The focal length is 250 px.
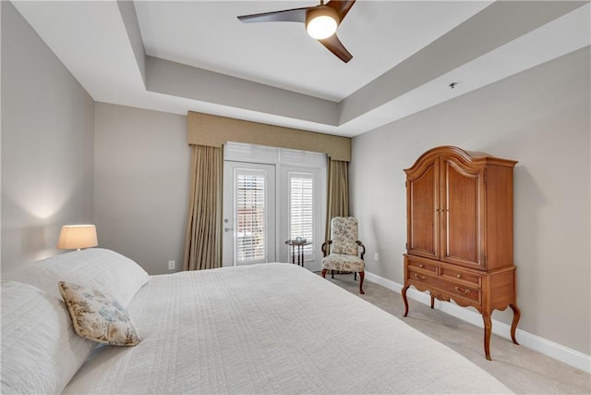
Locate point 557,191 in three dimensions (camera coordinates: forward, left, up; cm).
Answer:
(222, -232, 5)

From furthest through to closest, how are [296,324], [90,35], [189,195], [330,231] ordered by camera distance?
[330,231] → [189,195] → [90,35] → [296,324]

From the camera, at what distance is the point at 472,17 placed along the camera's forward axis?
7.22ft

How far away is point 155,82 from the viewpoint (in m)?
2.88

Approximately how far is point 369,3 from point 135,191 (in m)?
3.40

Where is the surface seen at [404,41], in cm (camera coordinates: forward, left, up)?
(254, -110, 159)

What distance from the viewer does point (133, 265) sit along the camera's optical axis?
1.84 metres

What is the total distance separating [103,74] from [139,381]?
2875 mm

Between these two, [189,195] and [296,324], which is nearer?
[296,324]

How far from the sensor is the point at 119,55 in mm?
2209

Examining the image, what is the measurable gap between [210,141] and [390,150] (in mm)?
2748

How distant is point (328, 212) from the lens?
466 centimetres

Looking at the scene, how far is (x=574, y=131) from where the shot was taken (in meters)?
2.12

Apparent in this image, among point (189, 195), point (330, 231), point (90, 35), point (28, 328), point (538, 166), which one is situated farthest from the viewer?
point (330, 231)

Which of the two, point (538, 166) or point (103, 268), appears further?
point (538, 166)

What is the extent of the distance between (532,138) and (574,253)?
107 cm

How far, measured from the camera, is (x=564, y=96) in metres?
2.17

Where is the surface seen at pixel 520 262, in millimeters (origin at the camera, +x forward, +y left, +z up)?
(2449, -2200, -633)

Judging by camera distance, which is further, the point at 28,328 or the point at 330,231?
the point at 330,231

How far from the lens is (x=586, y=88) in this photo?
2057 mm

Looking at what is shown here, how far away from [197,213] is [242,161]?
3.53 feet

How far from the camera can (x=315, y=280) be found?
6.29ft

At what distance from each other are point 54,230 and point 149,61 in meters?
2.00
